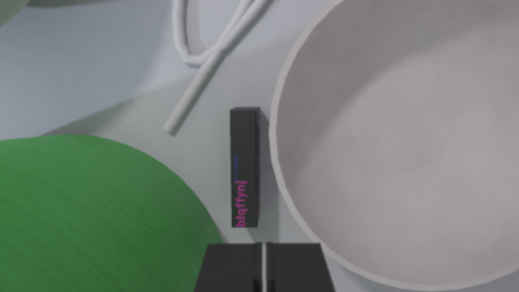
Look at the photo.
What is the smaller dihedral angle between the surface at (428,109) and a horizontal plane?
0 degrees
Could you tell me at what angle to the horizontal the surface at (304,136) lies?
50 degrees
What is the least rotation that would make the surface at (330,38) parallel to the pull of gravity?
29 degrees
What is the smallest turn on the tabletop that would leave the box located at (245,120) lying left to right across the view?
90 degrees
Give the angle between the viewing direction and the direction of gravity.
9 degrees
